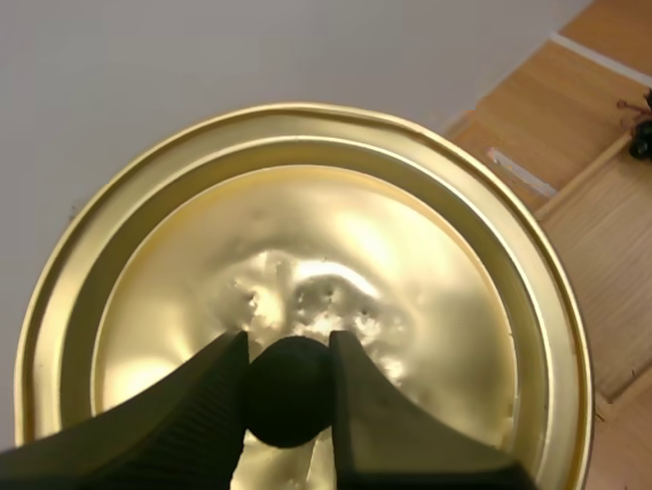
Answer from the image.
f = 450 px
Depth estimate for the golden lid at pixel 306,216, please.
147 mm

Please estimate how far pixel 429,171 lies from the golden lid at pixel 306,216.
42 mm

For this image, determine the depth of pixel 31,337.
136 mm

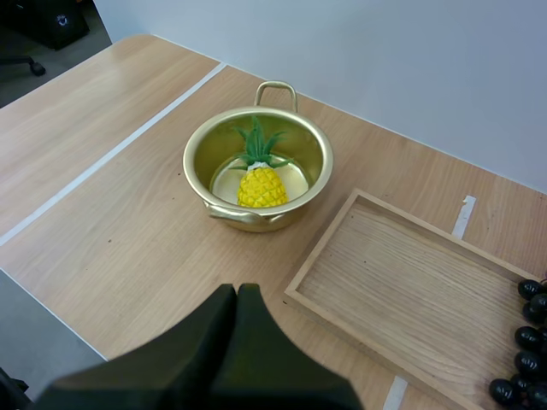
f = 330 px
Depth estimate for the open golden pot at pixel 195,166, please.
367 mm

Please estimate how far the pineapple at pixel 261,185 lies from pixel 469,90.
274 mm

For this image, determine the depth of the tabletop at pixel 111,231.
393 mm

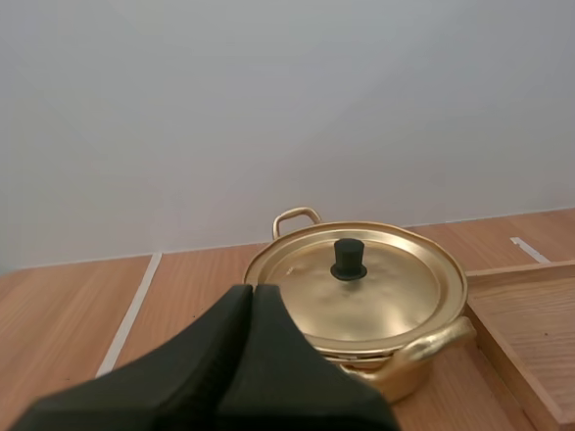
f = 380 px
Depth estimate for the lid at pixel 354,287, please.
276 mm

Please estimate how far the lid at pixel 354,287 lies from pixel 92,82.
351 mm

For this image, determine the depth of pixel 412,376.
259 mm

